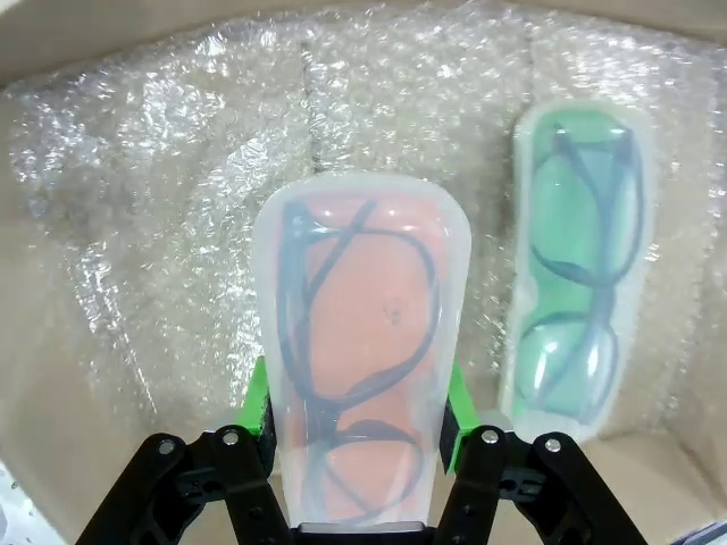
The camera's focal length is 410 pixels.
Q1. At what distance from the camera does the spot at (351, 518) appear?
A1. approx. 5.3 in

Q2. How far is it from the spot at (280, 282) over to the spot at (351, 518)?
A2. approx. 3.6 in

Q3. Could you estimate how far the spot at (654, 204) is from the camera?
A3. approx. 6.0 in

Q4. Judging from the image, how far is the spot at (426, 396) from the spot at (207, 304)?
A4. approx. 4.9 in

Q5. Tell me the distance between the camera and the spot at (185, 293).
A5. approx. 7.5 in

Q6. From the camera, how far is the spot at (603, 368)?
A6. approx. 7.1 in

